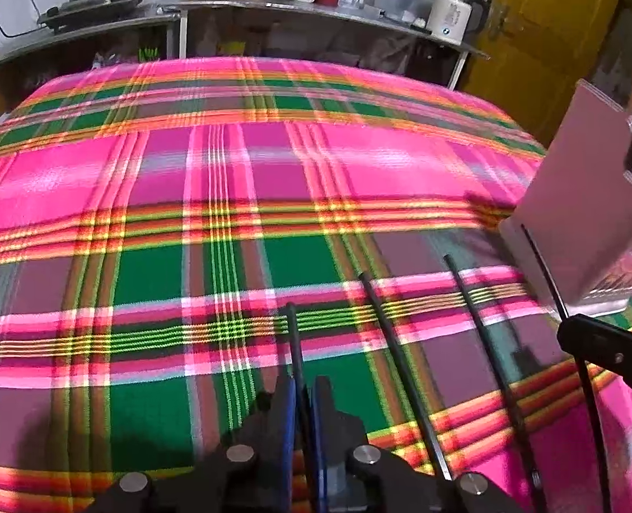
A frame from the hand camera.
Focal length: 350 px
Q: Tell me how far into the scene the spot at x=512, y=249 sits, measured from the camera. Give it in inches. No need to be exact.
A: Estimated at 9 inches.
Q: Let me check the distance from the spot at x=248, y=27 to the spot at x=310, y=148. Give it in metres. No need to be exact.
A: Roughly 1.26 metres in a straight line.
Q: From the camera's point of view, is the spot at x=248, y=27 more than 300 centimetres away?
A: No
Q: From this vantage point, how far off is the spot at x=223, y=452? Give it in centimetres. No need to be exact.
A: 7 centimetres from the camera.
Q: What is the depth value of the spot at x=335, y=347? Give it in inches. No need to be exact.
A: It's 6 inches away.
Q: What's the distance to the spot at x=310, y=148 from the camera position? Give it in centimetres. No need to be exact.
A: 26 centimetres or so.
